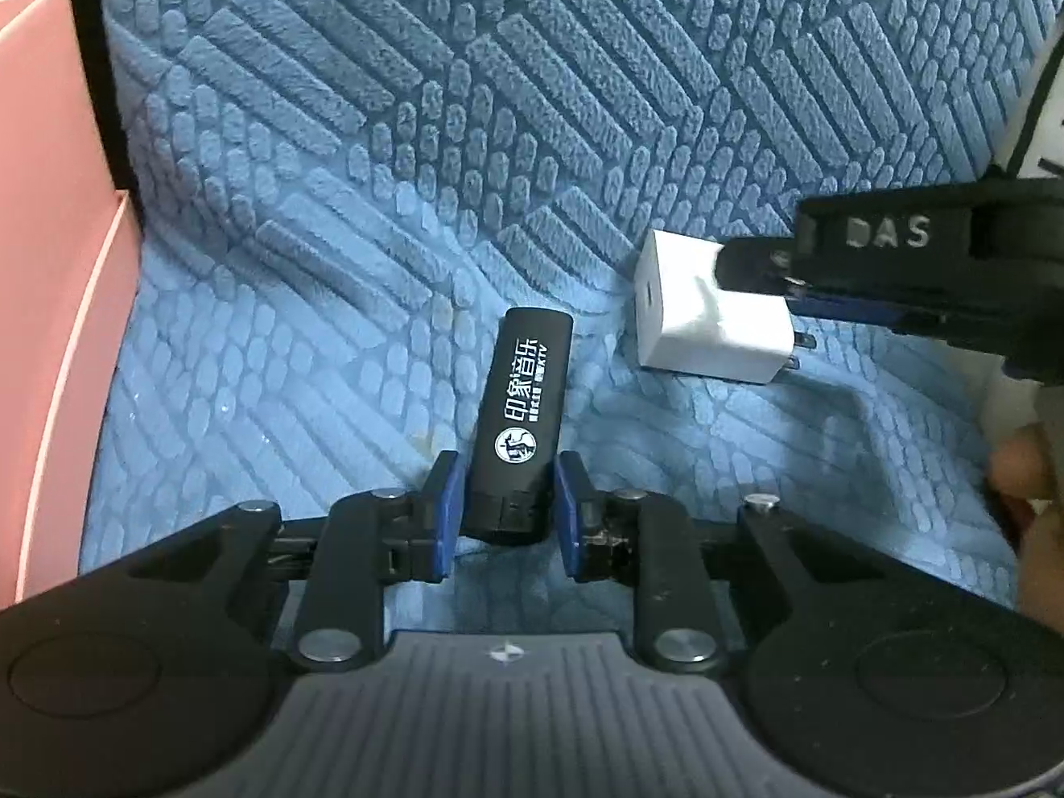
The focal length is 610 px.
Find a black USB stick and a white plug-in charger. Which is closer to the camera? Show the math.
Black USB stick: at (517, 429), depth ≈ 16.5 cm
White plug-in charger: at (696, 327), depth ≈ 21.0 cm
Depths: 16.5 < 21.0
Closer to the camera: black USB stick
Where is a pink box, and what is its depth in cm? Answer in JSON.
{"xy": [3, 240], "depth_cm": 11.6}
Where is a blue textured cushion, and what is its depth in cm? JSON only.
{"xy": [423, 69], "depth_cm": 18.5}
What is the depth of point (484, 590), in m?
0.16
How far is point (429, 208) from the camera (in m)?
0.22
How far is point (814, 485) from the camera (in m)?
0.20
